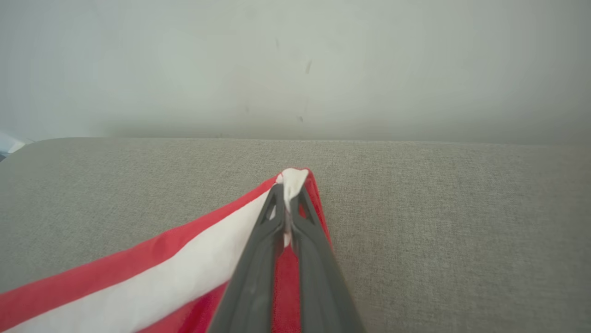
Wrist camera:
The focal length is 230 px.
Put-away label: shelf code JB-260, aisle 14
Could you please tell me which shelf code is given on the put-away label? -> The shelf code on the label is JB-260.
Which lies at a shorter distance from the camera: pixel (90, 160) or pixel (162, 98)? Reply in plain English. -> It looks like pixel (90, 160) is nearer.
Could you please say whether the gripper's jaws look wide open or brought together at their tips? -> The gripper's jaws are brought together at their tips.
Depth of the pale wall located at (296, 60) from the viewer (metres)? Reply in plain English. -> Its depth is about 0.291 meters.
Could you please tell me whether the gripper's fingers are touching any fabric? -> Yes, the gripper's fingers are on a piece of fabric.
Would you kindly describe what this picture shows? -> A dark grey two-fingered gripper holds up a red and white striped cloth in front of a grey, fabric-like surface, with a pale wall behind.
